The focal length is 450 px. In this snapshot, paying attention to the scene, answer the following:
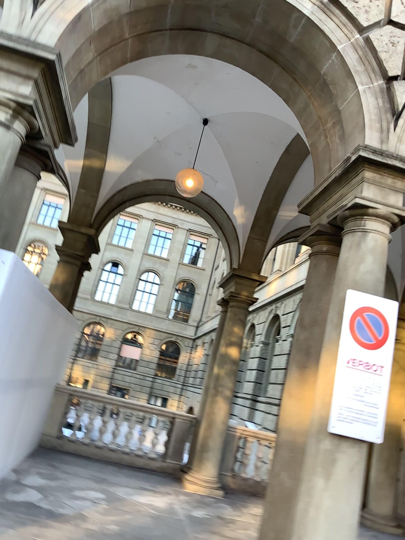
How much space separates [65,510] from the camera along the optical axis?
170 inches

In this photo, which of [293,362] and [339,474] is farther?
[293,362]

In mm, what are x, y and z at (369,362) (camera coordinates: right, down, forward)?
(1193, 702, 3199)

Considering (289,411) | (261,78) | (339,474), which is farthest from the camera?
(261,78)

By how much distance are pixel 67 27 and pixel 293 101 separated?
7.89ft

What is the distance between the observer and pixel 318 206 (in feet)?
13.3

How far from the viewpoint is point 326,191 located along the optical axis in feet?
13.4

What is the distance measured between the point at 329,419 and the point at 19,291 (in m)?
2.73

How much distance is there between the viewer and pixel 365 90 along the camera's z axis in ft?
12.3

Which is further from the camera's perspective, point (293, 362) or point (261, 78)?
point (261, 78)

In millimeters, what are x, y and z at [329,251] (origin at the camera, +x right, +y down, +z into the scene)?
(1131, -118, 3986)

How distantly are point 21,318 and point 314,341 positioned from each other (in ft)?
8.77

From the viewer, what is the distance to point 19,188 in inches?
149

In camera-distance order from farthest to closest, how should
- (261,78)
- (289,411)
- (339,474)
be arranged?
(261,78) > (289,411) > (339,474)

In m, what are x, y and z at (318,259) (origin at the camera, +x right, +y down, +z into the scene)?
(1.03, -0.04, 3.97)

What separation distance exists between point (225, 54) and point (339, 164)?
1897 mm

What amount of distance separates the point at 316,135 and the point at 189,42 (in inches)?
63.0

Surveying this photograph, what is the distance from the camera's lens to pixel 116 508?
4.73 m

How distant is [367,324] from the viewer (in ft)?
10.7

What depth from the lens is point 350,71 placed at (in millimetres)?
3799

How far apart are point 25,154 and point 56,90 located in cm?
58

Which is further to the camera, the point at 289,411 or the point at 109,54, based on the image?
the point at 109,54

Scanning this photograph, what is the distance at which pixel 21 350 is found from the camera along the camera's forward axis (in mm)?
4508
